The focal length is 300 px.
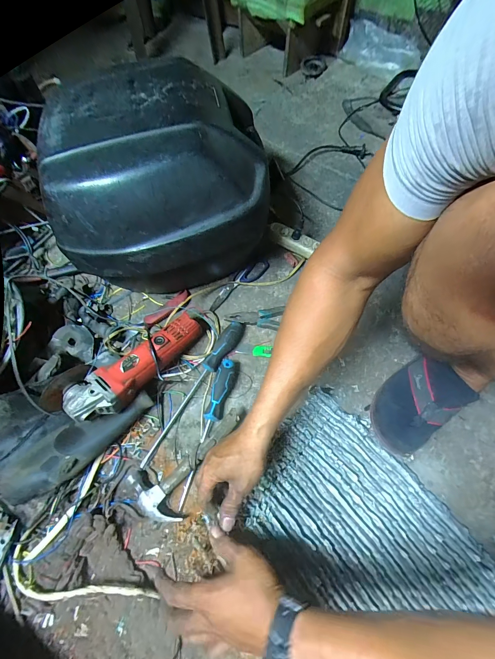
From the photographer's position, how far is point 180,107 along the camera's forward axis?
450mm

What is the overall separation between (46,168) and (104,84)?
0.564 ft

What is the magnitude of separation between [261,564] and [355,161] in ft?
3.247

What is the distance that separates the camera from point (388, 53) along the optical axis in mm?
1080

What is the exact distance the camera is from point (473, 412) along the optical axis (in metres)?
0.539

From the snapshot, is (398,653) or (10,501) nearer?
(398,653)

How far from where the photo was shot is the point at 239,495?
1.285 ft

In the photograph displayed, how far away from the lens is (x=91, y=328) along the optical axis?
0.612 meters

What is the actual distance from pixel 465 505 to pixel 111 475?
22.71 inches

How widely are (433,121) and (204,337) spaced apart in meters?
0.513

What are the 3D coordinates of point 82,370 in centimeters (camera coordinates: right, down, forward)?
(-27.6, 6.9, 50.5)

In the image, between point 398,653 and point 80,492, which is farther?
point 80,492

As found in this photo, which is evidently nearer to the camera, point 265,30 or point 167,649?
point 167,649

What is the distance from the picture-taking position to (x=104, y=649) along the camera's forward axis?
408 mm

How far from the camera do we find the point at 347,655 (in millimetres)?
247

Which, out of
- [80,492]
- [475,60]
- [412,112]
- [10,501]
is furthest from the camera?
[80,492]

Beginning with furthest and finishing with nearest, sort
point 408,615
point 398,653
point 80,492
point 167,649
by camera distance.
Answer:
point 80,492 → point 167,649 → point 408,615 → point 398,653

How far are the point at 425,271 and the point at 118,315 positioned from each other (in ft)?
1.980

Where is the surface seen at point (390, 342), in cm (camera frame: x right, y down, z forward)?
(29.2, 2.6, 61.7)

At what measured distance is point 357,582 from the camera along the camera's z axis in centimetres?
40.9

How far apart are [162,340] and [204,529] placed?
0.999ft

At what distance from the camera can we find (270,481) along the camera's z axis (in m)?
0.467

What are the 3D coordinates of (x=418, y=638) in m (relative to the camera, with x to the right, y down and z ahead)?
(0.134, 0.242, 0.237)
